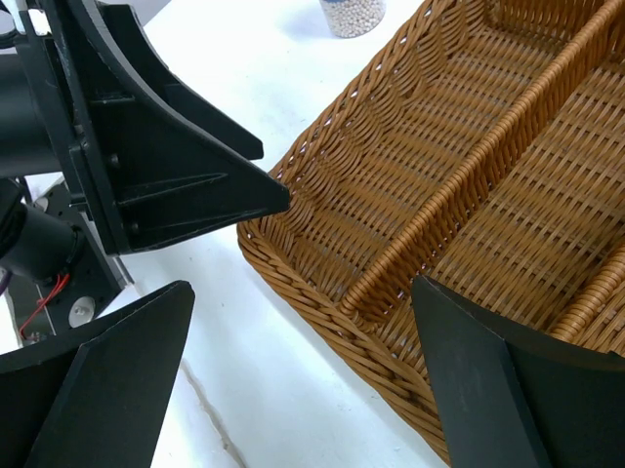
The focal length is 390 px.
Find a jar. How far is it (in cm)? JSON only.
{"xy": [353, 19], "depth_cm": 36.1}
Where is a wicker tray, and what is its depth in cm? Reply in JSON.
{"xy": [463, 165], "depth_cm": 21.5}
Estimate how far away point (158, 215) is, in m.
0.172
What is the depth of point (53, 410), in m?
0.070
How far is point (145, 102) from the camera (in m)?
0.147
